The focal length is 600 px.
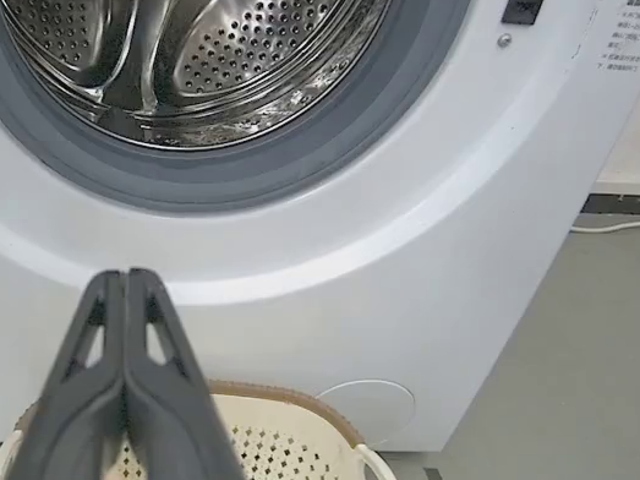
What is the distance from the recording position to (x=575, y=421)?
827 millimetres

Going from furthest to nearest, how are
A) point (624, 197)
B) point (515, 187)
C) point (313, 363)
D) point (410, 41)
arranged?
point (624, 197) → point (313, 363) → point (515, 187) → point (410, 41)

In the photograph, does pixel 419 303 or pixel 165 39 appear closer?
pixel 419 303

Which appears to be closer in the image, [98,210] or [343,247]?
[98,210]

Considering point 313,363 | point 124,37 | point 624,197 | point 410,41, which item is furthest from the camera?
point 624,197

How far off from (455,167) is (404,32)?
0.366ft

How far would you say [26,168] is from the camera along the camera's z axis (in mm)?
409

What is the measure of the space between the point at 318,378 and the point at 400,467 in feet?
0.64

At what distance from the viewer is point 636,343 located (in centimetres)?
98.0

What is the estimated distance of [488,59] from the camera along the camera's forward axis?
0.45 m

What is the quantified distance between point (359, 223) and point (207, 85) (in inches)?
13.98

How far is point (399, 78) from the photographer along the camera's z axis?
0.45 m

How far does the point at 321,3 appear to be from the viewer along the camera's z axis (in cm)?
71.6

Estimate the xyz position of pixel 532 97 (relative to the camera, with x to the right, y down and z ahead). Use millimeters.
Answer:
(141, -97, 468)

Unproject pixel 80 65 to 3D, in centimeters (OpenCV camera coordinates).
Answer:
(-30.0, -22.5, 71.9)

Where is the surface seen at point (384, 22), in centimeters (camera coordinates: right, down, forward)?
(4.3, -15.3, 45.3)

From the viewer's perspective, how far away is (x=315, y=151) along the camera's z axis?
1.513 ft

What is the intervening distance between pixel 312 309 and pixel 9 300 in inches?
10.11

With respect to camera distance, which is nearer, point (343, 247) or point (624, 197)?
point (343, 247)

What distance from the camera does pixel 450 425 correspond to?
0.67m

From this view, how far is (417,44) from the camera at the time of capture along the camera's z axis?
433mm

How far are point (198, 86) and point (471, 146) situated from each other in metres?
0.40

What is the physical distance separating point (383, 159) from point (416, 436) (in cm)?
33.0
